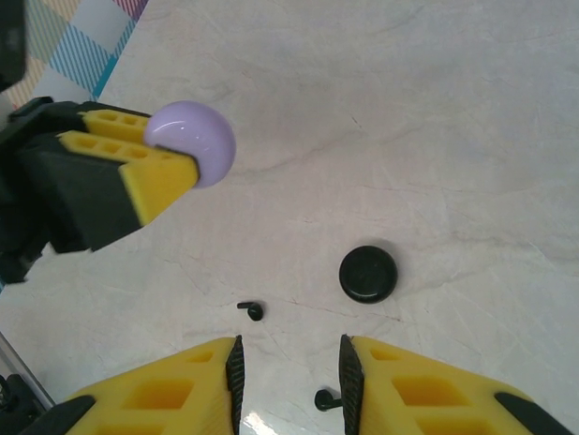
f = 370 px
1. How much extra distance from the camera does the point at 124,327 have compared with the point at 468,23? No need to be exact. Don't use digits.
Ten centimetres.
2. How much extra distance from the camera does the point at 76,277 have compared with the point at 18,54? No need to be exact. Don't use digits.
Thirty-six centimetres.
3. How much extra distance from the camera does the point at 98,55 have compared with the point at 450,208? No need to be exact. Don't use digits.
Thirty-nine centimetres.
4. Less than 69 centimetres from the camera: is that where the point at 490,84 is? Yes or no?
Yes.
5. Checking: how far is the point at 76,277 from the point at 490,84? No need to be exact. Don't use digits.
Fifty-six centimetres.
